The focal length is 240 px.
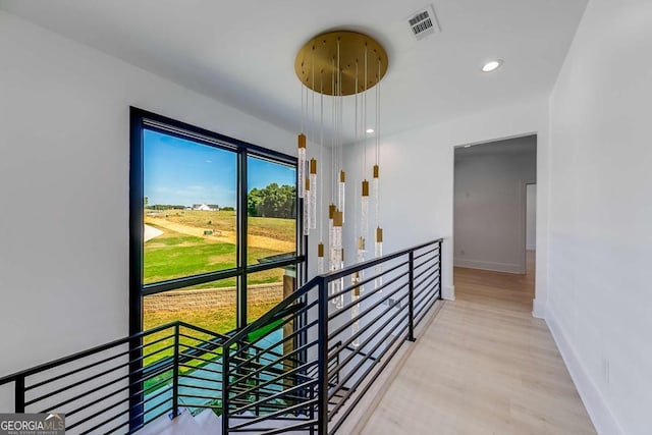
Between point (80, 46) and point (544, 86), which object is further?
point (544, 86)

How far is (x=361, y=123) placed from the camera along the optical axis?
3869mm

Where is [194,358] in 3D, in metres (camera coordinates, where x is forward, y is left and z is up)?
(2.42, 1.33, -1.41)

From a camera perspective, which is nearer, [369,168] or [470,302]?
[470,302]

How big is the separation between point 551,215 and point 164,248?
14.4 ft

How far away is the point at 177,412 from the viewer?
8.22 ft

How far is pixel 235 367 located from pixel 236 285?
196cm

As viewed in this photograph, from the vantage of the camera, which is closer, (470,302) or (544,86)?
(544,86)

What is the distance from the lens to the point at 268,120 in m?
3.71

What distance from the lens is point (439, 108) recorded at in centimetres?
328

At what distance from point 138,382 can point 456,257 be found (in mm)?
6490

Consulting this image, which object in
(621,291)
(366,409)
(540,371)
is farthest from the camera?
(540,371)

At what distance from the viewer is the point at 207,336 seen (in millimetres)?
2959

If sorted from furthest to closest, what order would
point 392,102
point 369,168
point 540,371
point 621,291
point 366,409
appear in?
1. point 369,168
2. point 392,102
3. point 540,371
4. point 366,409
5. point 621,291

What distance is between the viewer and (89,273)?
204 cm

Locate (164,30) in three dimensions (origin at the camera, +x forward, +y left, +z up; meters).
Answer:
(1.87, 1.26, 1.46)

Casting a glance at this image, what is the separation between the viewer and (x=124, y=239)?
2.25m

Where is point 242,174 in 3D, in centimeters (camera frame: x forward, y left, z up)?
(341, 118, 61)

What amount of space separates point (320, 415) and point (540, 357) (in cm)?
214

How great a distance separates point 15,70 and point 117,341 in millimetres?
2159

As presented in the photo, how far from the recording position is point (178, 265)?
2.74 m

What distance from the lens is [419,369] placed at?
2.03 m

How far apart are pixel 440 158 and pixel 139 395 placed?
189 inches
